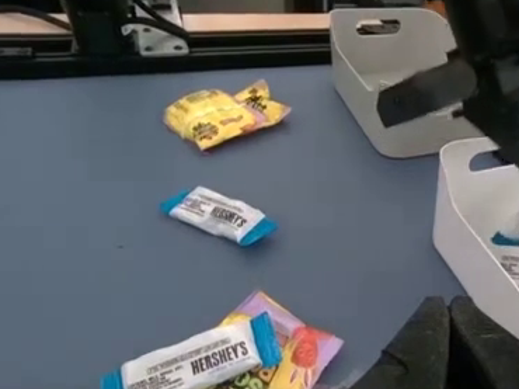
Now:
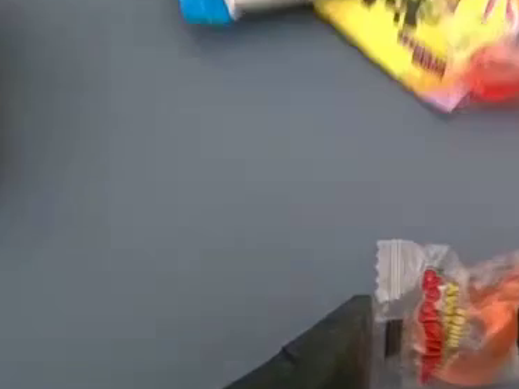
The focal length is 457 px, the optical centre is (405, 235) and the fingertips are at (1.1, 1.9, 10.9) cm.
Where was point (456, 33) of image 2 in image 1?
out of view
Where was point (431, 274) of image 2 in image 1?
out of view
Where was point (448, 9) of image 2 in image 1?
[264, 386]
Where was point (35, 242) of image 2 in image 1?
out of view
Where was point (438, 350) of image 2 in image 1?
out of view
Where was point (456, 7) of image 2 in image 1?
[270, 384]
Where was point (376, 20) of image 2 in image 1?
out of view
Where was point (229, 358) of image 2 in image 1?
out of view
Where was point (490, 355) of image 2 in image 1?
out of view
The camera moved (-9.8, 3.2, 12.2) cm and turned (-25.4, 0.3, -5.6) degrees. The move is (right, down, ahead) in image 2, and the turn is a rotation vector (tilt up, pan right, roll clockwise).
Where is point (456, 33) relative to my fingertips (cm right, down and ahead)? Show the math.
Same point in image 1: out of view, so can't triangulate
Estimated depth ≈ 14.7 cm
Right of the camera = (x - centre x) * depth / focal length = (456 - 405) * 14.7 / 457 = 1.6 cm
Down from the camera = (y - centre y) * depth / focal length = (33 - 235) * 14.7 / 457 = -6.5 cm
Offset = (right, down, depth) - fingertips = (1.6, -6.5, 14.7) - (1.1, 1.9, 10.9) = (0.5, -8.4, 3.8) cm
Is that point where the fingertips would close? no
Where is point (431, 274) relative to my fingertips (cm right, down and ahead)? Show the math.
Same point in image 1: out of view, so can't triangulate
Estimated depth ≈ 11.4 cm
Right of the camera = (x - centre x) * depth / focal length = (431 - 405) * 11.4 / 457 = 0.6 cm
Down from the camera = (y - centre y) * depth / focal length = (274 - 235) * 11.4 / 457 = 1.0 cm
Offset = (right, down, depth) - fingertips = (0.6, 1.0, 11.4) - (1.1, 1.9, 10.9) = (-0.5, -0.9, 0.5) cm
Is that point where the fingertips would close? maybe
